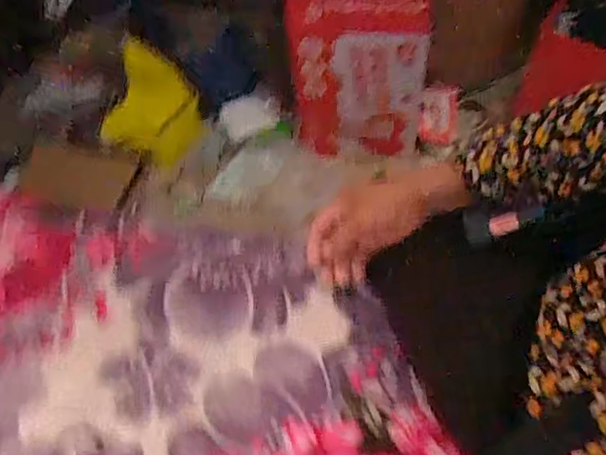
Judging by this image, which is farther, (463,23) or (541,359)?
(463,23)

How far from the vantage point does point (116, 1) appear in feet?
3.092

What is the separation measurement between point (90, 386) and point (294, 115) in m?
0.729

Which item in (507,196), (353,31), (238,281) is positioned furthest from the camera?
(353,31)

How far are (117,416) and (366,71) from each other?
694mm

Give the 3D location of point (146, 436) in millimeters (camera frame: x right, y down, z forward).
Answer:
(-144, 192, 535)

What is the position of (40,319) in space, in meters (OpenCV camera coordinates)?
(-0.268, 0.094, 0.599)

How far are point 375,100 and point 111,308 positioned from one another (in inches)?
25.96

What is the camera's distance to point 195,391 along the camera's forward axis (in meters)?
0.555

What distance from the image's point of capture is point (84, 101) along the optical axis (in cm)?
120.1

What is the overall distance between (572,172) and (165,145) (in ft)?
3.334

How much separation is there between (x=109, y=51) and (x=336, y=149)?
46.7cm

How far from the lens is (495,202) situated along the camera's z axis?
469 millimetres

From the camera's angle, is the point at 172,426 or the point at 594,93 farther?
the point at 172,426

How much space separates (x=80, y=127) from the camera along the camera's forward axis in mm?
1260

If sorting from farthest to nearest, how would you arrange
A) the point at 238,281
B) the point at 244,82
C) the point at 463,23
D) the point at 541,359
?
the point at 244,82, the point at 463,23, the point at 238,281, the point at 541,359

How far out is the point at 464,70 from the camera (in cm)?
113.1

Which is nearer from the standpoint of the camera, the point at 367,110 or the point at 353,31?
the point at 353,31

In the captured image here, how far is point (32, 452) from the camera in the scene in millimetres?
530

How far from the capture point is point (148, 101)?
1.214 m

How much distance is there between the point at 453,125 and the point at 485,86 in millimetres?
98

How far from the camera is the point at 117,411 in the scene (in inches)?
21.47

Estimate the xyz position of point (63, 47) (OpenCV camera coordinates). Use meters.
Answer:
(-0.439, -0.332, 1.071)
